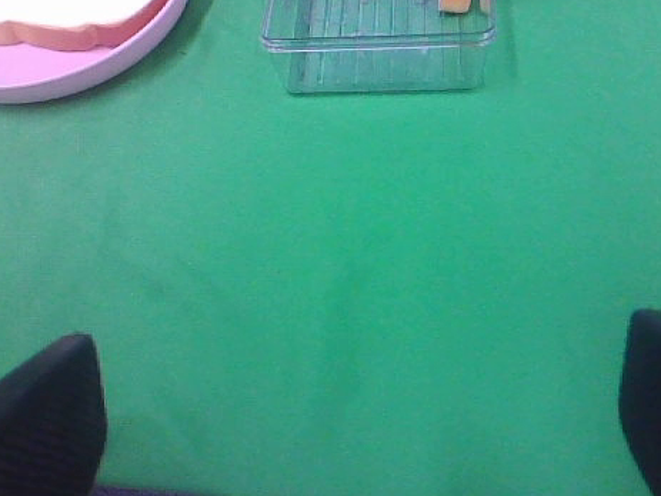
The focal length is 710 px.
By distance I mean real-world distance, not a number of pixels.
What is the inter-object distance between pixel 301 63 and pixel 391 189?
92 mm

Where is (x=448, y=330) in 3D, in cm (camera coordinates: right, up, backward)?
(5.6, -3.9, -34.1)

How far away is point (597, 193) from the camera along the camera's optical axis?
1.209 feet

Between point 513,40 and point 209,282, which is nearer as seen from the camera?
point 209,282

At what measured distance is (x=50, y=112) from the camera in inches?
17.38

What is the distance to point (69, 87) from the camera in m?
0.43

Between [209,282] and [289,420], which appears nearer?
[289,420]

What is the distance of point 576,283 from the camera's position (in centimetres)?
34.6

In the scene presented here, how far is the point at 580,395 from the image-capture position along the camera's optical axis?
0.32 m

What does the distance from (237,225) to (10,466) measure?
0.29 meters

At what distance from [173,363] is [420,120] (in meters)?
0.19

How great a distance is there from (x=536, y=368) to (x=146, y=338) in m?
0.19

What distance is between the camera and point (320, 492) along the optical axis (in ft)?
1.03

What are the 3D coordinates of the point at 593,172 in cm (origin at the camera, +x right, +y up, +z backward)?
(13.9, 4.0, -37.5)

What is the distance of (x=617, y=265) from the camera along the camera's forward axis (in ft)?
1.14

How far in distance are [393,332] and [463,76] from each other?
158 mm

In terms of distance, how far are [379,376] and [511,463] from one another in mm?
67

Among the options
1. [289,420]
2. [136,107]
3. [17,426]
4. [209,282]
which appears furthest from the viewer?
[136,107]

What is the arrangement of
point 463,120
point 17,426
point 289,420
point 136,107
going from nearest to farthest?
point 17,426 < point 289,420 < point 463,120 < point 136,107

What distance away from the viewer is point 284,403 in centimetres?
33.4

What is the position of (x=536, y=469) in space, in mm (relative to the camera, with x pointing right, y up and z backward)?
(86, -92, -308)

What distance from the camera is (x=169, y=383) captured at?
1.134 ft
